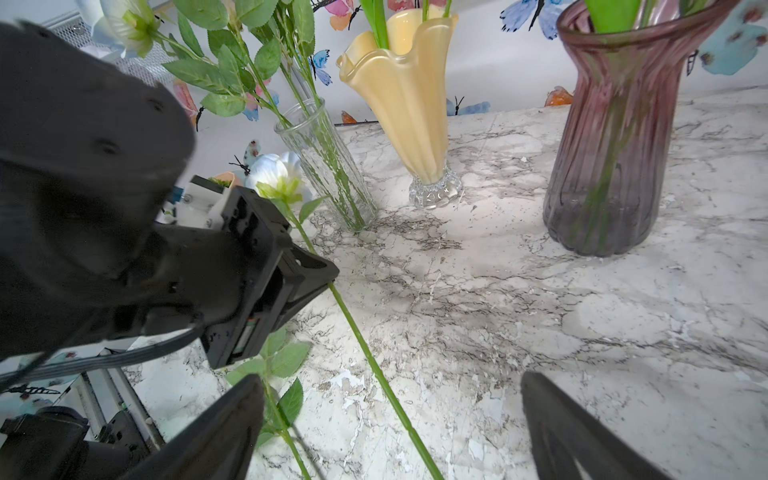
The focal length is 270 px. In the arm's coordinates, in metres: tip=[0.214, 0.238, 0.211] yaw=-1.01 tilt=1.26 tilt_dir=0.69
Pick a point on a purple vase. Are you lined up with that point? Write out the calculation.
Purple vase: at (601, 202)
Going straight down, the gripper lands at: (472, 466)
Error right in the picture ~ 0.169 m
Error up in the picture ~ 0.175 m
Picture right, in the arm's axes = (cos(yaw), sin(yaw)) = (cos(-1.01), sin(-1.01)) = (0.532, -0.847)
Picture up, in the arm's axes = (-sin(yaw), cos(yaw)) = (0.847, 0.532)
Move = error right * picture right + error up * picture up = 0.169 * (0.532, -0.847) + 0.175 * (0.847, 0.532) = (0.238, -0.050) m
New position = tip + move = (0.214, 0.238) + (0.238, -0.050) = (0.452, 0.188) m
Length of the move = sqrt(0.238**2 + (-0.050)**2) = 0.243 m
Lined up (within 0.02 m)? 0.243 >= 0.02, so no
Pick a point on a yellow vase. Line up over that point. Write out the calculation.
Yellow vase: at (396, 77)
Going straight down, the gripper lands at: (472, 466)
Error right in the picture ~ 0.010 m (measured in the arm's xy plane; from this camera angle, the point appears left of the landing spot)
Error up in the picture ~ 0.284 m
Picture right, in the arm's axes = (cos(yaw), sin(yaw)) = (cos(-1.01), sin(-1.01)) = (0.532, -0.847)
Picture up, in the arm's axes = (-sin(yaw), cos(yaw)) = (0.847, 0.532)
Move = error right * picture right + error up * picture up = 0.010 * (0.532, -0.847) + 0.284 * (0.847, 0.532) = (0.246, 0.143) m
New position = tip + move = (0.214, 0.238) + (0.246, 0.143) = (0.460, 0.381) m
Length of the move = sqrt(0.246**2 + 0.143**2) = 0.285 m
Lined up to begin with (within 0.02 m)? 0.285 >= 0.02, so no
